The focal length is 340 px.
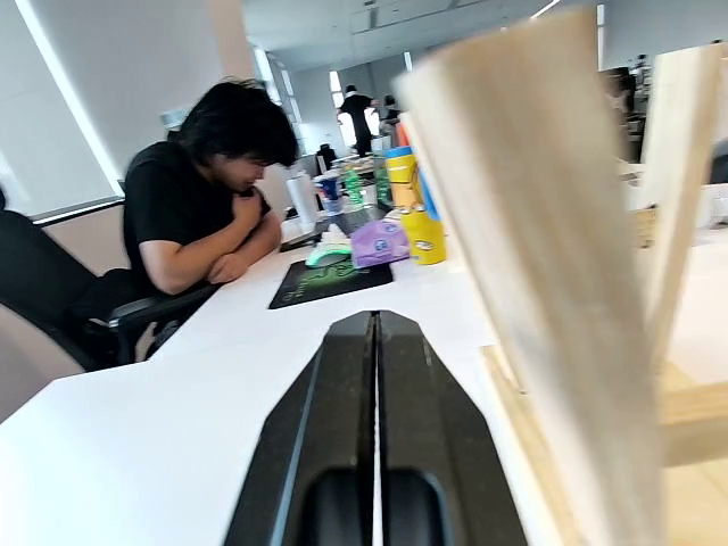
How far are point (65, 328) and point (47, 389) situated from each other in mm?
515

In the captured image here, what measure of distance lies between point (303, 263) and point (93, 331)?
24.51 inches

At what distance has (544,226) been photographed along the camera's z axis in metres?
0.08

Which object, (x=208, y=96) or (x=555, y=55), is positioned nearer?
(x=555, y=55)

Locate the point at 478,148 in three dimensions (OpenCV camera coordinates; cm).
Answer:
(2.3, -3.3, 7.5)

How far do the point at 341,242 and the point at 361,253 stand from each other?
5.38 inches

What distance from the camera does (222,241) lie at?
0.86 meters

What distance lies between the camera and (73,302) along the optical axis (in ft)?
3.10

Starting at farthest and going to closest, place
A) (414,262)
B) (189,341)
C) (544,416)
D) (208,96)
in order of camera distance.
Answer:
(208,96), (414,262), (189,341), (544,416)

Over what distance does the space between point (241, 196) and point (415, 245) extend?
570mm

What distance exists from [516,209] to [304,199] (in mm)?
1275

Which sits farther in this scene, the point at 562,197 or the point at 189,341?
the point at 189,341

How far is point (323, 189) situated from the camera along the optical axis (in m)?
1.23

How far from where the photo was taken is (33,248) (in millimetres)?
956

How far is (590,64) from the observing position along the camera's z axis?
6.8 cm

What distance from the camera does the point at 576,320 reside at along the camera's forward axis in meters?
0.09

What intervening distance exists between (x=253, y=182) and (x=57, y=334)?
636 mm

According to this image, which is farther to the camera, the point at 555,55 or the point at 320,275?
the point at 320,275

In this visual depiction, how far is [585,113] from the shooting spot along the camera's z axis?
2.82 inches

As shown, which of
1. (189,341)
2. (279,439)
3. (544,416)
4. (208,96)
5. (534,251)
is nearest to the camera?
(279,439)

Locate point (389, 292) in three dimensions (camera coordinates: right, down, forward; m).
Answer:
(0.029, -0.009, 0.556)

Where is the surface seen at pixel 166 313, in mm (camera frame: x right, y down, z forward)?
(-456, 33, 768)

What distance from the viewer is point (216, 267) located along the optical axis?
82.5cm
